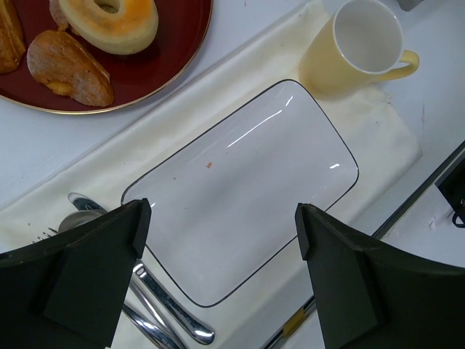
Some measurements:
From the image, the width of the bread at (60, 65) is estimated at 5.7 centimeters.
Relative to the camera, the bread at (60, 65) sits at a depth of 29.2 centimeters.
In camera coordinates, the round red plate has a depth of 32.9 centimeters.
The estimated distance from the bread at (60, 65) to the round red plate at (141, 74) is 8.1 centimeters.
